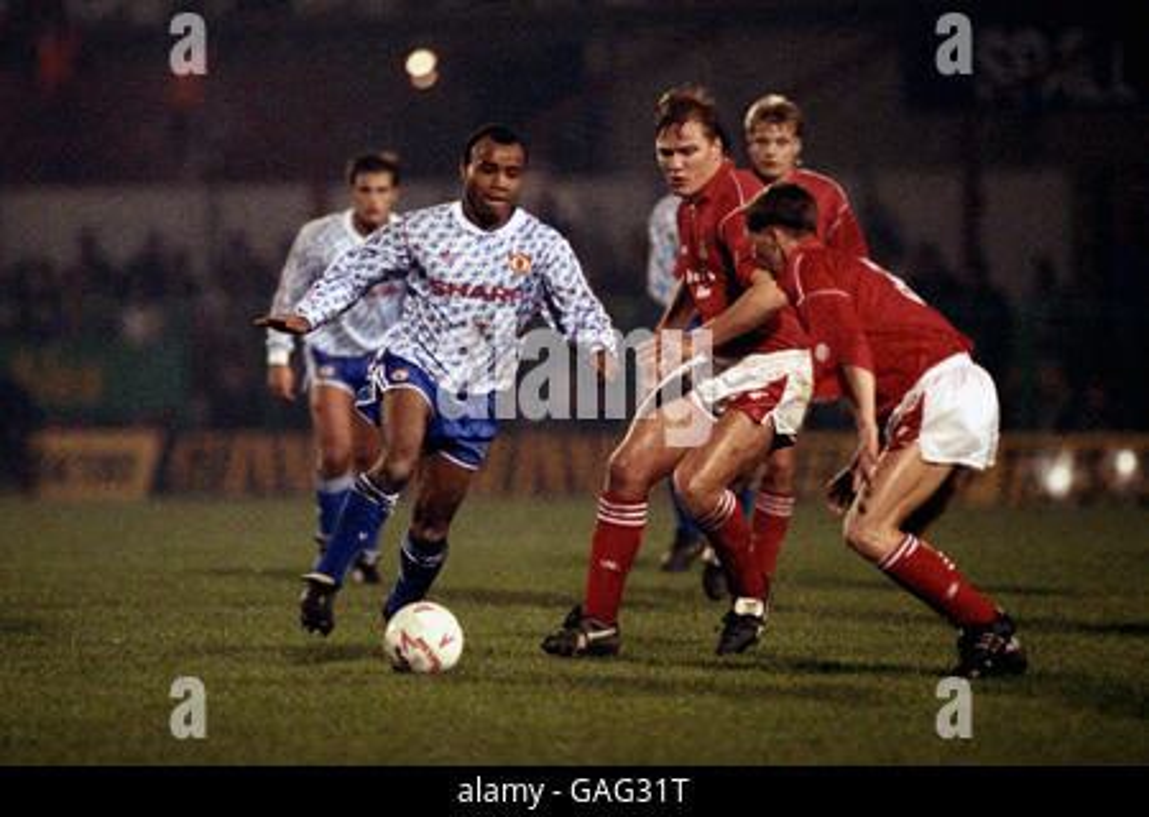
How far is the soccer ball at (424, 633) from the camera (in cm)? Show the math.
Edge pixels: (383, 637), (464, 637)
Real span ≈ 29.9 cm
Span in pixels = 464 − 383 = 81 px
Focal length ≈ 3750 px
Depth = focal length × real span ÷ span in pixels = 3750 × 29.9 ÷ 81 = 1384.3 cm
